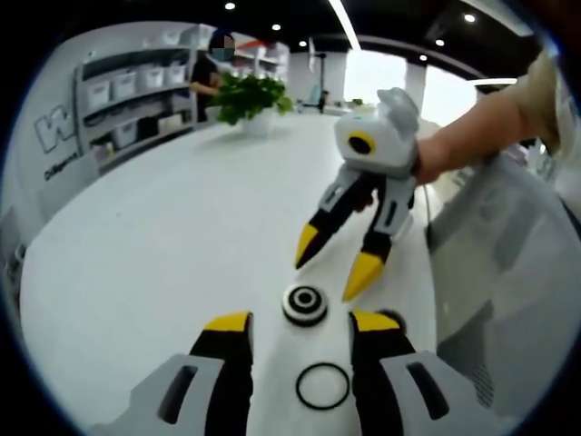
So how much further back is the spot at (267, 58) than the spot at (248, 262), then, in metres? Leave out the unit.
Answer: 2.441
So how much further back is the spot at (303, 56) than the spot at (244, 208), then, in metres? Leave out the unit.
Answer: 3.037
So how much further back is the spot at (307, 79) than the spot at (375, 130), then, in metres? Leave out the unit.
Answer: 3.511
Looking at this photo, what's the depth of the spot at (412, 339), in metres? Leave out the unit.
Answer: 0.144
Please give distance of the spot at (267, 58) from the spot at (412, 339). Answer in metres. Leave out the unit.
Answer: 4.187
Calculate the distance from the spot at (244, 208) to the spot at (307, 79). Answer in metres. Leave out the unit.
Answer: 4.748
